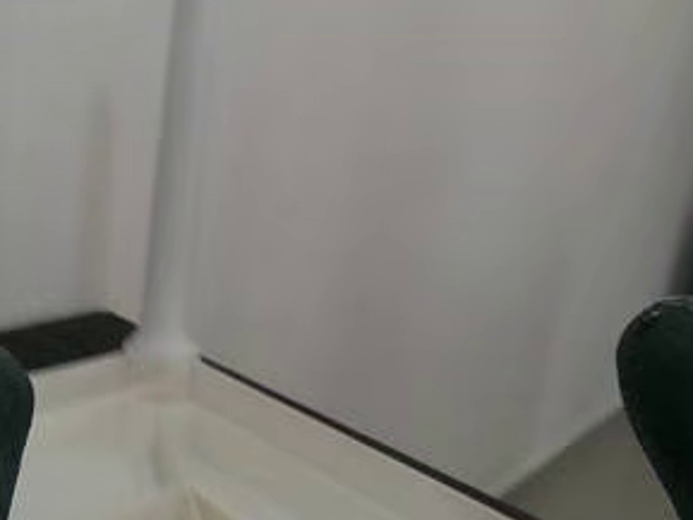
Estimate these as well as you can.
[request] depth of pixel (171, 274)
[reply] Around 72.2 centimetres.
[request] Measure the straight-line distance from pixel (10, 420) to pixel (176, 176).
[reply] About 62.8 centimetres, straight-line.
[request] I need to know which of pixel (10, 420) and pixel (176, 176) is farther from the camera.
[reply] Pixel (176, 176).
